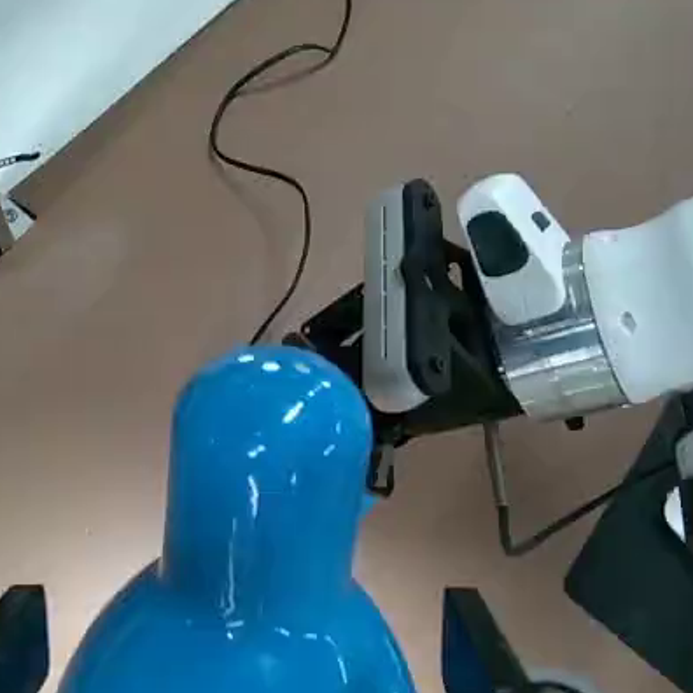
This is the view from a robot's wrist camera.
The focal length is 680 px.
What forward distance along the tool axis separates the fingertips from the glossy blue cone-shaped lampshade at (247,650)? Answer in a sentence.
Moving straight along its axis, the tool tip reaches the level of the glossy blue cone-shaped lampshade at (247,650) after 1cm.
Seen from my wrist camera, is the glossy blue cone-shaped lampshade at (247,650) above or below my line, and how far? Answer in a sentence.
Relative to where the jaws point in the wrist view, the glossy blue cone-shaped lampshade at (247,650) is 2cm down.
